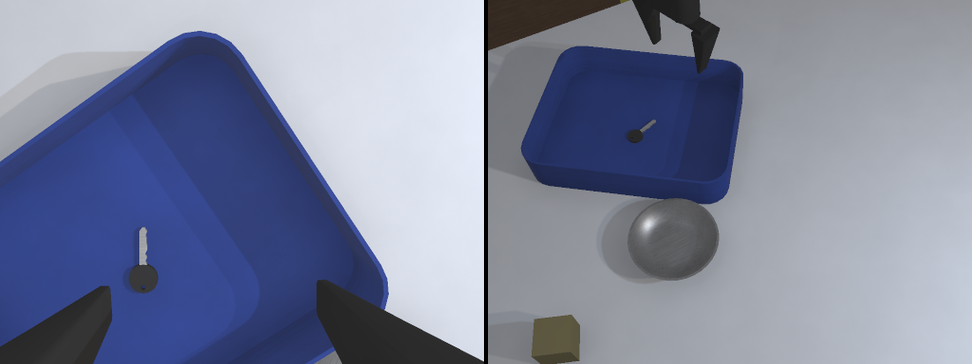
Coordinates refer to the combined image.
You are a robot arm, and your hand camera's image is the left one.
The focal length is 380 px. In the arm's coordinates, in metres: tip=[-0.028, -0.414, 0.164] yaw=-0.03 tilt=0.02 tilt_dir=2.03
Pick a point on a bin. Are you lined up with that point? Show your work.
Bin: at (197, 211)
Spot straight below the gripper: (212, 209)
Offset right in the image ~ -0.011 m
Offset up in the image ~ -0.001 m
Image right, in the arm's axes = (cos(yaw), sin(yaw)) = (cos(-0.03), sin(-0.03)) = (1.000, -0.030)
Image up, in the arm's axes = (-sin(yaw), cos(yaw)) = (0.030, 1.000)
Move = offset right * image right + offset up * image up = -0.011 * (1.000, -0.030) + (-0.001) * (0.030, 1.000) = (-0.011, -0.001) m
Target = tip + move = (-0.028, -0.414) + (-0.011, -0.001) = (-0.039, -0.415) m
Distance to move = sqrt((-0.011)**2 + (-0.001)**2) = 0.011 m
Lined up (within 0.02 m)? 0.011 < 0.02, so yes
